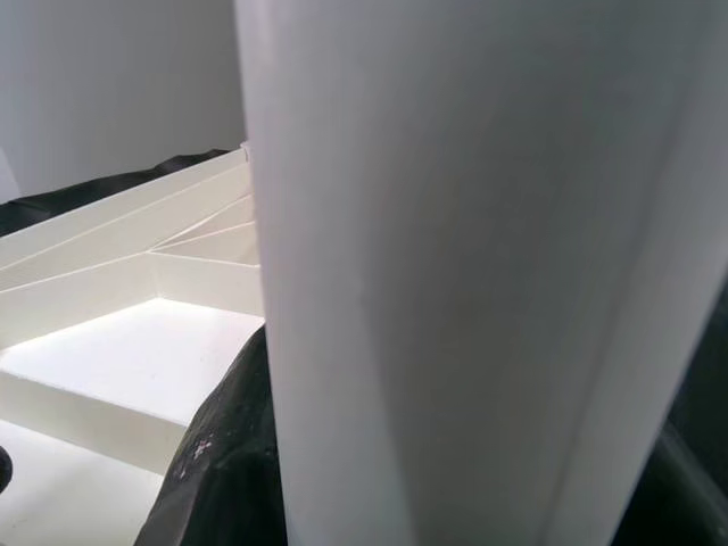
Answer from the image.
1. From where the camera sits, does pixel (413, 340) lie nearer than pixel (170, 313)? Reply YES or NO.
YES.
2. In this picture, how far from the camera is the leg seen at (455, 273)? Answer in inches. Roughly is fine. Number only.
2
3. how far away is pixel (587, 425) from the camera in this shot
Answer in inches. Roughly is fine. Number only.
2
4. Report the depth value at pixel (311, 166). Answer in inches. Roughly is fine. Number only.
2
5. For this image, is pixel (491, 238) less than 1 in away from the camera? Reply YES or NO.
NO.
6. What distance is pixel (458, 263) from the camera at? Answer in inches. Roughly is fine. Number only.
2
